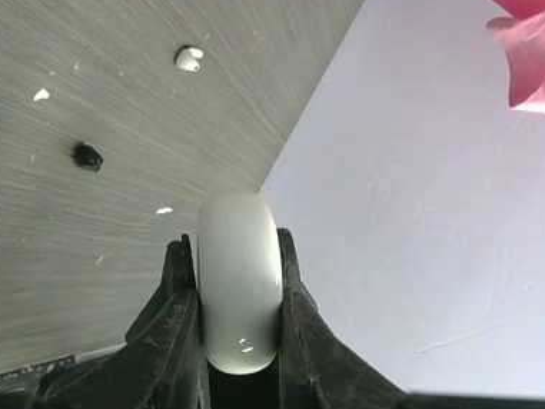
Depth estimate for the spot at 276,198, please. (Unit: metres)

Looks like 0.827 m.

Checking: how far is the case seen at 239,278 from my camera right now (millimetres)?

Around 130 mm.

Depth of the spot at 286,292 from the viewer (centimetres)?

Around 14.0 cm.

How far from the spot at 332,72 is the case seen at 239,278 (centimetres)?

About 73.9 cm apart.

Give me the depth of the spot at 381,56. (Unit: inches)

The depth is 32.5 in.

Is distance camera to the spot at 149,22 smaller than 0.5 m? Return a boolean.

true

